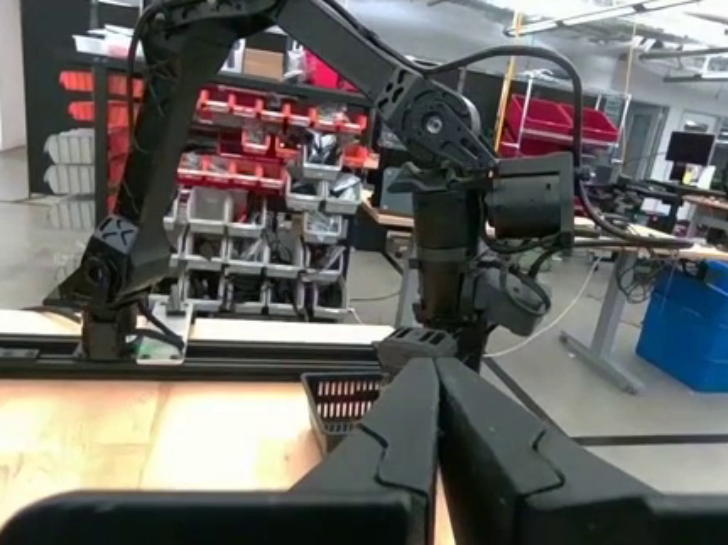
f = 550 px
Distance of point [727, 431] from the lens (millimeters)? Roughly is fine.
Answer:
about 2476 millimeters
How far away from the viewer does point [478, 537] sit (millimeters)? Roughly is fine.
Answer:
about 73 millimeters
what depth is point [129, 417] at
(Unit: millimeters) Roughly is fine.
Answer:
about 541 millimeters
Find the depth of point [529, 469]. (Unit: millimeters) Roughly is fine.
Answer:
about 61 millimeters
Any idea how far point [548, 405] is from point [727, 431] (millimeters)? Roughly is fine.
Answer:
about 853 millimeters
